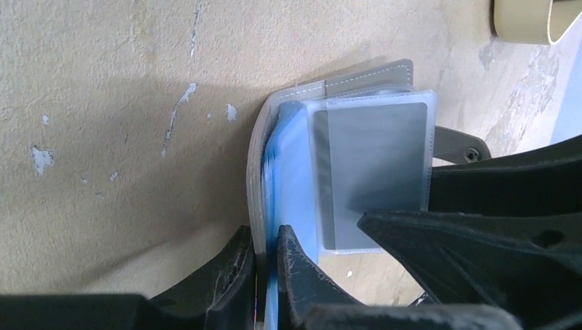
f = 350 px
**Tell me how far into the scene the point at (397, 170) sits, measured from the camera.**
~182 mm

**Which one is closer to the lens, the point at (144, 28) or the point at (391, 166), in this image?**
the point at (144, 28)

**Tell which is farther away: the point at (381, 154) or the point at (245, 310).**
the point at (381, 154)

**What is the depth value of the point at (265, 25)?**
~151 mm

**Depth estimate for the point at (102, 153), please.**
~120 mm

**Between the point at (265, 25) and the point at (144, 28), what's the distance?**
~52 mm

